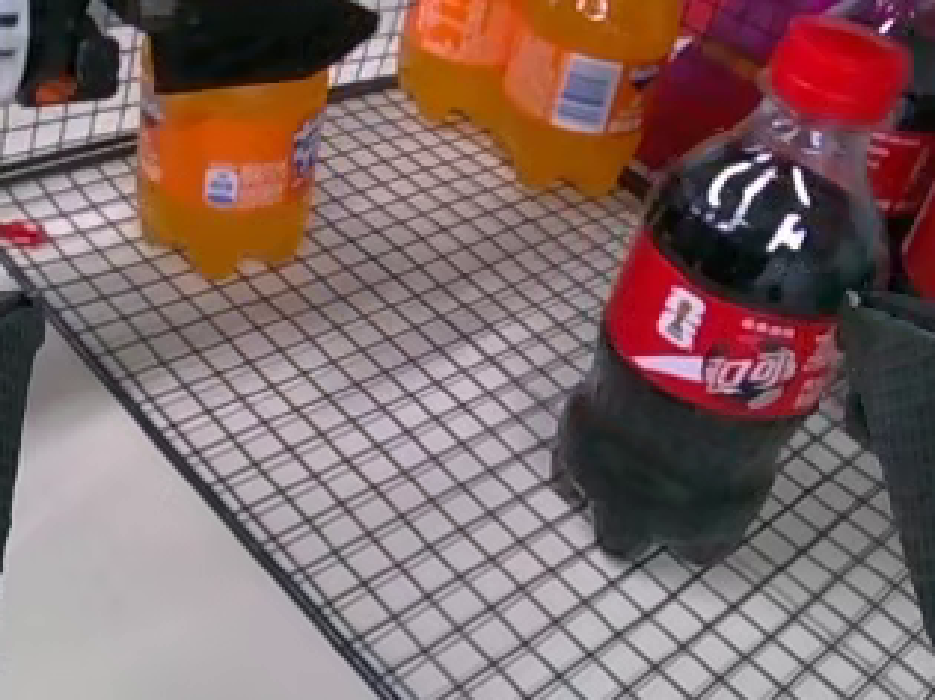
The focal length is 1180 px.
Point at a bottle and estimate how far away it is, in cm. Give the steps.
Position in the image: (716, 348)
Edge pixels: (637, 553), (851, 25)
Size in pixels = √((851 − 637)² + (553 − 25)²) = 570 px
True size ≈ 15.1 cm
Depth = focal length × true size / size in pixels = 1180 × 15.1 / 570 = 31.3 cm
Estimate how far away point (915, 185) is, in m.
0.373
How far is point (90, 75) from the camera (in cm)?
31.7
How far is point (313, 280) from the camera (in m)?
0.417
